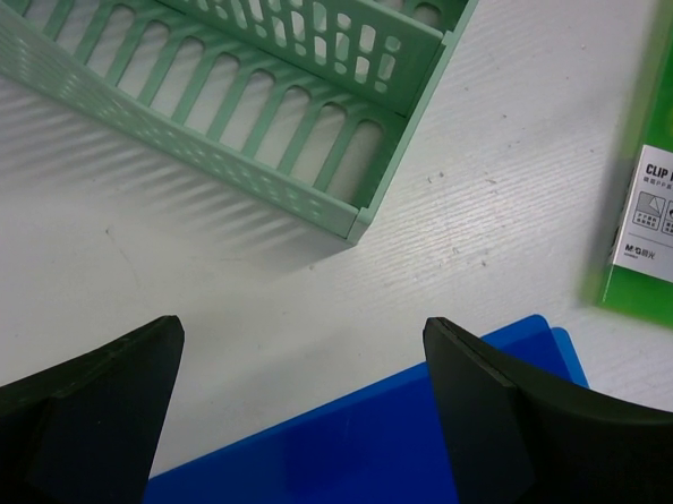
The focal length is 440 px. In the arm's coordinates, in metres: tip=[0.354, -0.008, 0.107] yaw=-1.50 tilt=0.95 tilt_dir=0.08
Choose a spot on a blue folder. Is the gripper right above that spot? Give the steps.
Blue folder: at (355, 470)
Going straight down, the gripper lands at: (311, 319)
Error right in the picture ~ 0.024 m
Error up in the picture ~ -0.086 m
Picture right, in the arm's axes = (cos(yaw), sin(yaw)) = (cos(-1.50), sin(-1.50)) = (0.071, -0.997)
Picture up, in the arm's axes = (-sin(yaw), cos(yaw)) = (0.997, 0.071)
Move = error right * picture right + error up * picture up = 0.024 * (0.071, -0.997) + (-0.086) * (0.997, 0.071) = (-0.084, -0.030) m
Target = tip + move = (0.354, -0.008) + (-0.084, -0.030) = (0.270, -0.038) m
Distance to move = sqrt((-0.084)**2 + (-0.030)**2) = 0.089 m
Lined up (within 0.02 m)? 0.089 >= 0.02, so no
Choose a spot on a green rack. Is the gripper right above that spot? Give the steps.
Green rack: at (330, 61)
Going straight down, the gripper lands at: (311, 319)
Error right in the picture ~ 0.012 m
Error up in the picture ~ 0.137 m
Picture right, in the arm's axes = (cos(yaw), sin(yaw)) = (cos(-1.50), sin(-1.50)) = (0.071, -0.997)
Picture up, in the arm's axes = (-sin(yaw), cos(yaw)) = (0.997, 0.071)
Move = error right * picture right + error up * picture up = 0.012 * (0.071, -0.997) + 0.137 * (0.997, 0.071) = (0.137, -0.002) m
Target = tip + move = (0.354, -0.008) + (0.137, -0.002) = (0.491, -0.010) m
Distance to move = sqrt(0.137**2 + (-0.002)**2) = 0.137 m
Lined up (within 0.02 m)? 0.137 >= 0.02, so no
